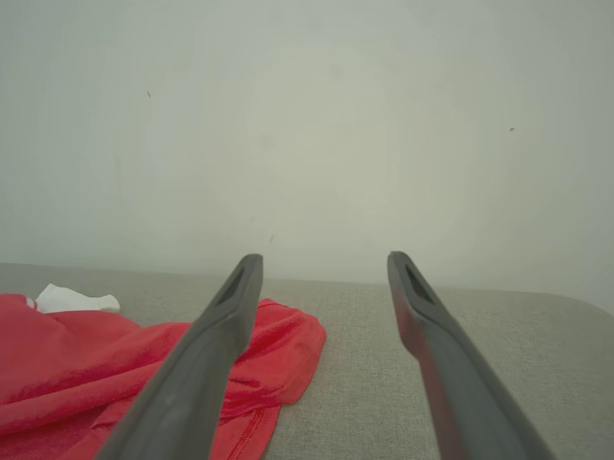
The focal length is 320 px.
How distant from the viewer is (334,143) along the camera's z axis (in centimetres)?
51.8

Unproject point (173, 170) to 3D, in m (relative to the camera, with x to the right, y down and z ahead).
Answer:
(-0.231, -0.104, 0.583)

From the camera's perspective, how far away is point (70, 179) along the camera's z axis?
2.054ft

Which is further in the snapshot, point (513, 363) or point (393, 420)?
point (513, 363)

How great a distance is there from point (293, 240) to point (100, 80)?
413 mm

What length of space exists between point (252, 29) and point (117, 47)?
224 millimetres

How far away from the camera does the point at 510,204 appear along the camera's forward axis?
491 mm

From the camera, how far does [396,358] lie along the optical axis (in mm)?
281

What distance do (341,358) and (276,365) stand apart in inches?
2.70

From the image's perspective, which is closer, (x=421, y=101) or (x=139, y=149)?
(x=421, y=101)

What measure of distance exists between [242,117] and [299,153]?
0.346 feet

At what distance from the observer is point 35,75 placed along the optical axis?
1.897 feet

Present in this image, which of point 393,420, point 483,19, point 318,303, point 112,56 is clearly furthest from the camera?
point 112,56

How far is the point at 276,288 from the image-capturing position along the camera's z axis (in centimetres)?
42.7

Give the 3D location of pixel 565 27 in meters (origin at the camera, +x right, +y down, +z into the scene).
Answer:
(0.358, -0.284, 0.411)

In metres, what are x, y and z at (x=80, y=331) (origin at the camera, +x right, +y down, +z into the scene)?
(-0.207, 0.094, 0.297)

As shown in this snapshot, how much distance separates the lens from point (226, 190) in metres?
0.58

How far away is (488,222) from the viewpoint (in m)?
0.51

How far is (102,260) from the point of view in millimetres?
672

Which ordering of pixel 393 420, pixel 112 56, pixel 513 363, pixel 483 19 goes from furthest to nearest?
pixel 112 56, pixel 483 19, pixel 513 363, pixel 393 420

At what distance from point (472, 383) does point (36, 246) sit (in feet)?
2.85

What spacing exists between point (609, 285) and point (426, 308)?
0.66 m

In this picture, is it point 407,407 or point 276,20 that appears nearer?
point 407,407
